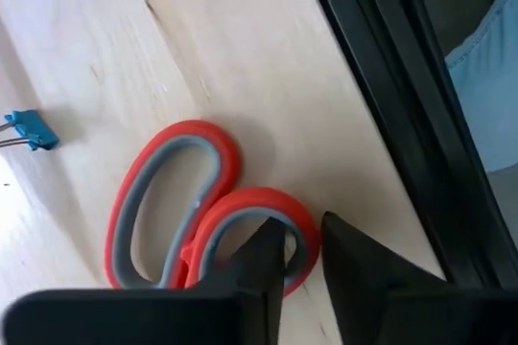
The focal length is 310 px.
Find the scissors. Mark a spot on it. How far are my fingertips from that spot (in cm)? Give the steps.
Where the fingertips would meet: at (308, 229), depth ≈ 11.0 cm
Scissors: at (223, 205), depth ≈ 9.5 cm
Ahead = object depth - fingertip depth = 9.5 - 11.0 = -1.5 cm
Right of the fingertips ≈ -2.7 cm
Down from the fingertips ≈ -1.0 cm
Total distance = √(ahead² + right² + down²) = √((-1.5)² + (-2.7)² + (-1.0)²) = 3.2 cm
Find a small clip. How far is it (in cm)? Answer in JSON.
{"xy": [37, 134], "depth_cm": 11.0}
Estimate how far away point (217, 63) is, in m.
0.102
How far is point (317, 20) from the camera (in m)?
0.095
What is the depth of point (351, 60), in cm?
9.5
